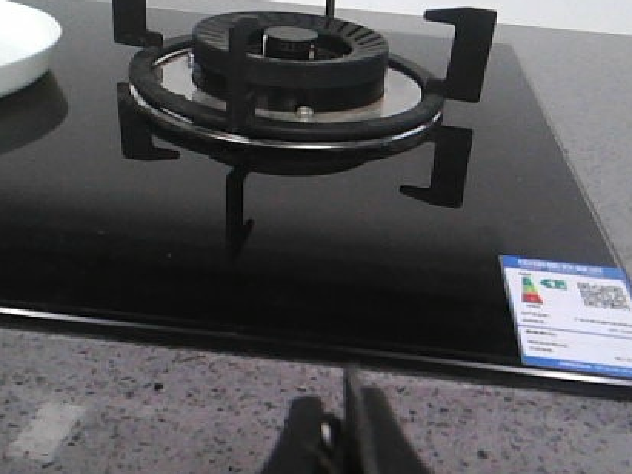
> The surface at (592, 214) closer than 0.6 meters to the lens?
Yes.
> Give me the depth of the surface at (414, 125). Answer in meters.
0.392
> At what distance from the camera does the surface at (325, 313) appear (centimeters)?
24.6
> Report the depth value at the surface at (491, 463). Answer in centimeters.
20.2
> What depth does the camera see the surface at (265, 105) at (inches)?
15.2
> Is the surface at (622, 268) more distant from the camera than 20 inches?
No.
